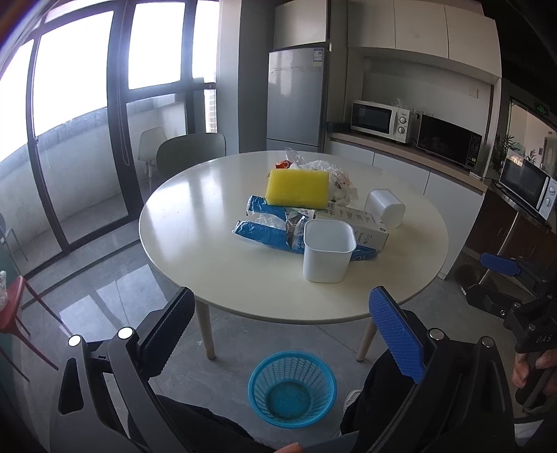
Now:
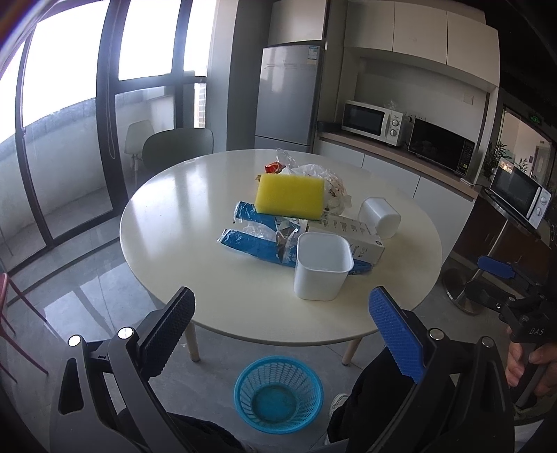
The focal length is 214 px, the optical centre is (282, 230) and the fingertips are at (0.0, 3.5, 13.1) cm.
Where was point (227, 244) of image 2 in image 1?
[241, 234]
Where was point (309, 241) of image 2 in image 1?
[315, 226]
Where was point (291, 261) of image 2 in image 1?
[301, 248]
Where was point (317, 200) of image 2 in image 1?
[323, 191]
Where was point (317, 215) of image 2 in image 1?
[323, 205]
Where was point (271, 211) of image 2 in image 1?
[280, 202]
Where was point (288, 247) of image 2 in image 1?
[296, 234]
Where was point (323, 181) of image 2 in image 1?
[328, 174]
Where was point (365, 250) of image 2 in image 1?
[370, 236]
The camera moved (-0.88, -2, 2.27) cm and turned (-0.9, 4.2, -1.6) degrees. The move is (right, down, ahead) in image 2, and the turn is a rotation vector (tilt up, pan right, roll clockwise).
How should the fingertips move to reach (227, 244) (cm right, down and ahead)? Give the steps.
Same point in image 1: (241, 234)
Lens distortion: small
With the camera's turn undone = (241, 234) rotated by (0.9, -4.2, 1.6) degrees = (224, 229)
Parallax in y = 229 - 244 = -15 px
Pixels from centre = 229 - 230 = -1 px
Depth = (focal length × move down - pixels from centre × move ahead) / parallax = (214 × (-2) - (-1) × 2.27) / (-15) = (-428 - (-2.27)) / (-15) = -425.73 / (-15) = 28.4 cm
Right of the camera ≈ -7.5 cm
Down from the camera ≈ 1.9 cm
Offset = (right, down, depth) - fingertips = (-7.5, 1.9, 28.4) - (0.0, 3.5, 13.1) = (-7.5, -1.6, 15.3) cm
Between the fingers? no
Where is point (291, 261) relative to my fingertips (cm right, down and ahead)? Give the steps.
Same point in image 1: (301, 248)
Lens distortion: small
With the camera's turn undone = (301, 248) rotated by (0.9, -4.2, 1.6) degrees = (285, 245)
Parallax in y = 245 - 261 = -16 px
Pixels from centre = 245 - 230 = 15 px
Depth = (focal length × move down - pixels from centre × move ahead) / parallax = (214 × (-2) - 15 × 2.27) / (-16) = (-428 - 34.05) / (-16) = -462.05 / (-16) = 28.9 cm
Right of the camera = (x - centre x) × depth / focal length = (291 - 282) × 28.9 / 214 = 1.2 cm
Down from the camera = (y - centre y) × depth / focal length = (261 - 230) × 28.9 / 214 = 4.2 cm
Offset = (right, down, depth) - fingertips = (1.2, 4.2, 28.9) - (0.0, 3.5, 13.1) = (1.2, 0.7, 15.8) cm
Between the fingers? no
